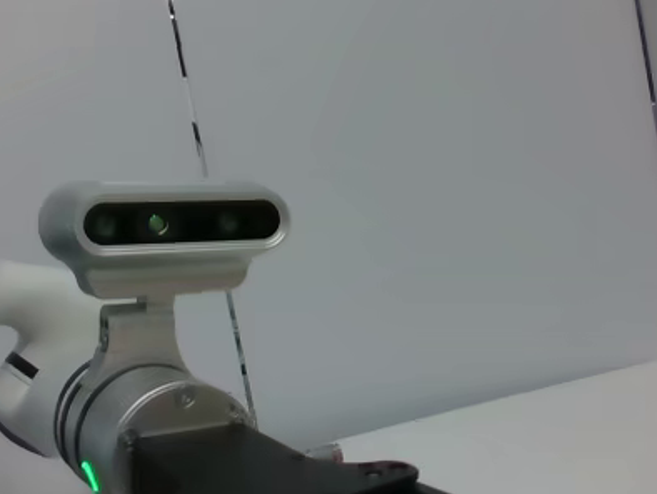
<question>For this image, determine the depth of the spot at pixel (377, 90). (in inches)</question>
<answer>33.8 inches</answer>
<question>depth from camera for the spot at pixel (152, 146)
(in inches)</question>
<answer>32.3 inches</answer>
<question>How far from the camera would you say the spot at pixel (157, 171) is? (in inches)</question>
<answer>32.3 inches</answer>
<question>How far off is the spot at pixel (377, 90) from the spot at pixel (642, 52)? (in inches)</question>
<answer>9.5 inches</answer>
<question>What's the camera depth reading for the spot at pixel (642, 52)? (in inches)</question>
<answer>35.2 inches</answer>
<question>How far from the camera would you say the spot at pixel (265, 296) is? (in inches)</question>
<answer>33.5 inches</answer>
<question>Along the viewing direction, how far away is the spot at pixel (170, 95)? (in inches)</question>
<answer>32.3 inches</answer>
